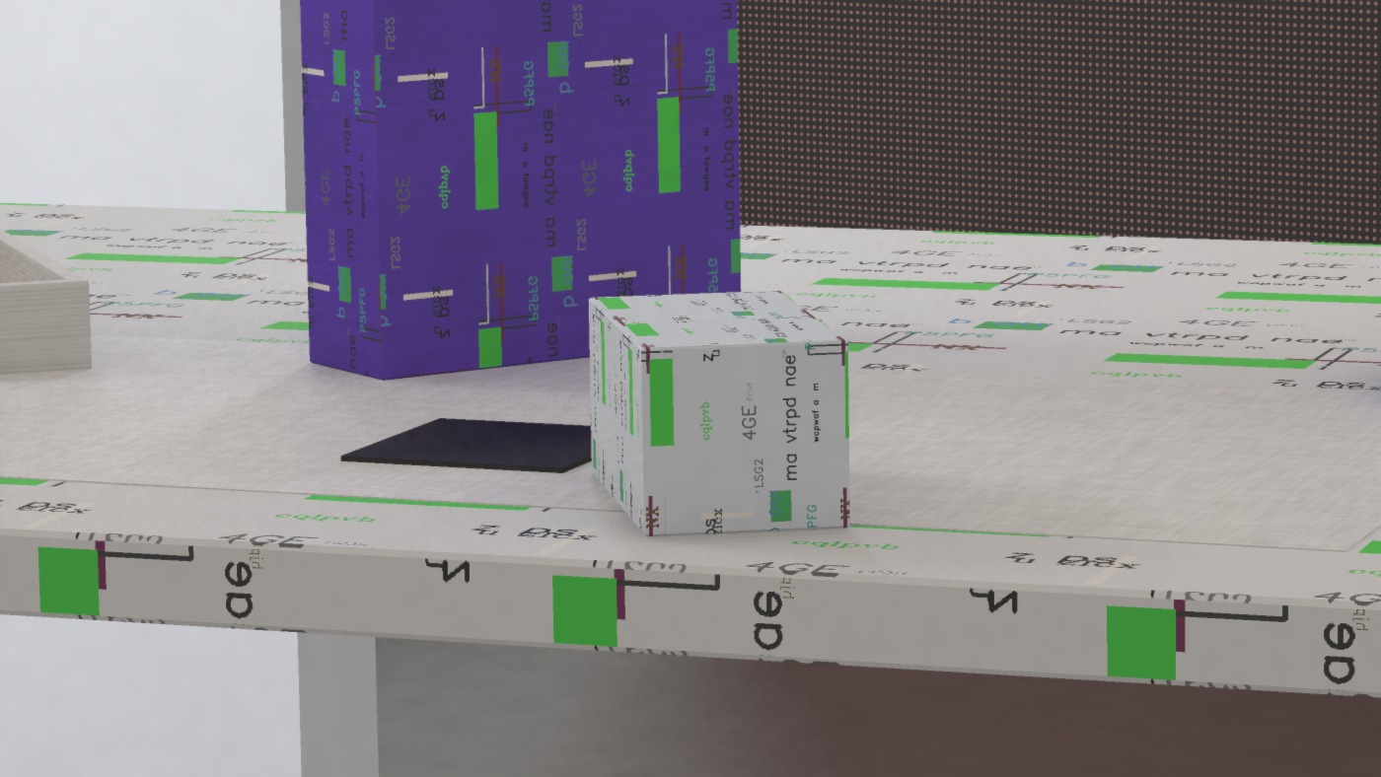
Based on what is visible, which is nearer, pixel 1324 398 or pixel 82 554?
pixel 82 554

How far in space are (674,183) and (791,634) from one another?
485 millimetres

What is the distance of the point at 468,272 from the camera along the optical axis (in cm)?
202.7

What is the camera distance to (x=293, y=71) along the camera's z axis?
3501 millimetres

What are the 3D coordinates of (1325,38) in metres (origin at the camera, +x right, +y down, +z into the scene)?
(0.701, -0.386, 5.655)

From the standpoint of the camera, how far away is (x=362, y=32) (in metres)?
1.998

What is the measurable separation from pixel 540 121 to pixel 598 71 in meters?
0.033

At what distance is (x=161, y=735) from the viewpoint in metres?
3.592

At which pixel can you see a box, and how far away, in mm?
[719, 413], 1674 mm

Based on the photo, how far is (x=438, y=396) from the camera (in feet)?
6.466

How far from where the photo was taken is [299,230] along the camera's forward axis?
2.487m

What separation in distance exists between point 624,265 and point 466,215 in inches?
3.09

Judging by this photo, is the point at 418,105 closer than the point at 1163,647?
No

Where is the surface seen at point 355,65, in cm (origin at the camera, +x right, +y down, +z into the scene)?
(-13.1, -12.7, 200.5)

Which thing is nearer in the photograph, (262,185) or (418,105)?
(418,105)

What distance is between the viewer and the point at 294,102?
137.96 inches

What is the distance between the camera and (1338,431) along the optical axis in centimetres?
186.2

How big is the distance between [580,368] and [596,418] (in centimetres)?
25.8
